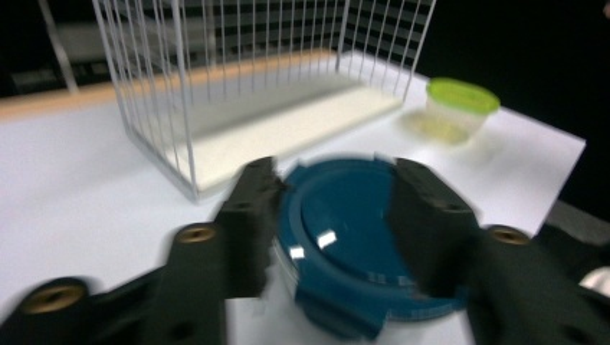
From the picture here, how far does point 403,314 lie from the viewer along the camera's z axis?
161 millimetres

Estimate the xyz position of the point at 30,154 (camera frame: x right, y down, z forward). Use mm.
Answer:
(-292, -20, 330)

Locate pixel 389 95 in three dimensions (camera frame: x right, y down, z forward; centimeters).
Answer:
(14.7, -13.5, 54.4)

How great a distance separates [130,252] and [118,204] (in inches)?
2.40

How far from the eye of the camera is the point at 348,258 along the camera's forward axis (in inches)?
7.31

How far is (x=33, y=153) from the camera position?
0.333 meters

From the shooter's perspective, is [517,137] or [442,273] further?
[517,137]

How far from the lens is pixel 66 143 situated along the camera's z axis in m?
0.353

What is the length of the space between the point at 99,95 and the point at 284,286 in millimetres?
408

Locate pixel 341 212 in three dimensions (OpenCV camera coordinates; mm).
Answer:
(25, 27, 217)

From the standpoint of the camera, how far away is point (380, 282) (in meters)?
0.176

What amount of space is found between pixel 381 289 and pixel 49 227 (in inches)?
10.70

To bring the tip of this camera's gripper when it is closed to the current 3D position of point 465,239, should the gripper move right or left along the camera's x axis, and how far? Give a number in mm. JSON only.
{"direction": "right", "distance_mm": 29}

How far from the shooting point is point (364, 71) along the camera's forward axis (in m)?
0.673

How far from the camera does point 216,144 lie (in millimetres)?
362

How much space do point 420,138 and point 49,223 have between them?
0.447 metres

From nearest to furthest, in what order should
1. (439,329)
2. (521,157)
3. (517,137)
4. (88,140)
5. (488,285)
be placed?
(488,285) < (439,329) < (88,140) < (521,157) < (517,137)

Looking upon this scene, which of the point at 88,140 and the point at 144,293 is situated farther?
the point at 88,140

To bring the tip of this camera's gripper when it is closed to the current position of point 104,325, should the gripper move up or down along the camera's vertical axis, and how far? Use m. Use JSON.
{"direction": "down", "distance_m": 0.021}

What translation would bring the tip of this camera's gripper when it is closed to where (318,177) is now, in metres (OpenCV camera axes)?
(0.001, -0.004, 0.132)

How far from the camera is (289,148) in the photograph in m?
0.374

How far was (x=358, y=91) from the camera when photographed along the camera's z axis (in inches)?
21.39

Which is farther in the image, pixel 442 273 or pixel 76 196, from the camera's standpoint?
pixel 76 196

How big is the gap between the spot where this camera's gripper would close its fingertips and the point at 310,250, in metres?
0.084

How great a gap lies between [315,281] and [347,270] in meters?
0.021

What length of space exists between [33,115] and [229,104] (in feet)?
0.793

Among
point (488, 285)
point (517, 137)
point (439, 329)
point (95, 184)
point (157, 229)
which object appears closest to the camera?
point (488, 285)
